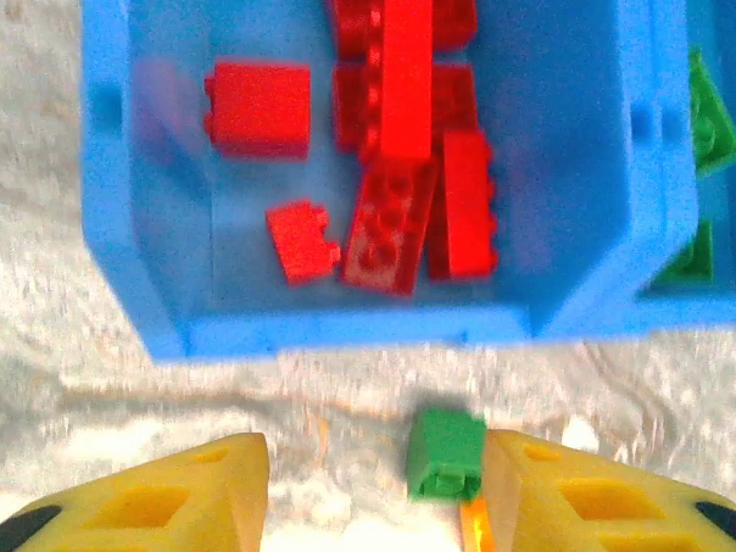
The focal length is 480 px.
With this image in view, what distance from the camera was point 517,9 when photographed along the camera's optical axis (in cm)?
19.2

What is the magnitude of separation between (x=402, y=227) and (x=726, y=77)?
0.709 feet

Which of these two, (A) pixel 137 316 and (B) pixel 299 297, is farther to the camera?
(B) pixel 299 297

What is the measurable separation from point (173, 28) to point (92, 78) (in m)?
0.06

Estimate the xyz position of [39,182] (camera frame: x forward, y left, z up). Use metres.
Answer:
(0.210, 0.146, 0.042)

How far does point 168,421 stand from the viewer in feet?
0.70

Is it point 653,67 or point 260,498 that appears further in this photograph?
point 653,67

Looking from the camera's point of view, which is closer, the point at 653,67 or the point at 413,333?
the point at 653,67

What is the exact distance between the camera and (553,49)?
167 mm

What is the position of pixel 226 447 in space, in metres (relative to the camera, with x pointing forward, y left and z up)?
(0.082, 0.025, -0.030)

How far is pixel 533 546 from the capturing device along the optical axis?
0.07 m

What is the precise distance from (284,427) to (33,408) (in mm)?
109

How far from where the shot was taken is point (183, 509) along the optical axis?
2.48 inches

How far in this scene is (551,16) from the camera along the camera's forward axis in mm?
169

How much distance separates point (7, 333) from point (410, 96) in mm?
197

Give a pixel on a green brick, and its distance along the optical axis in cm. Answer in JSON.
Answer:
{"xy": [446, 453], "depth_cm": 20.8}

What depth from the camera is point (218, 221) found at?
0.22 metres

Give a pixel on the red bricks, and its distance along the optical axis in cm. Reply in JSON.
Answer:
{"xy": [403, 168], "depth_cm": 20.0}

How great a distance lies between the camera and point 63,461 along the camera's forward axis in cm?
20.6
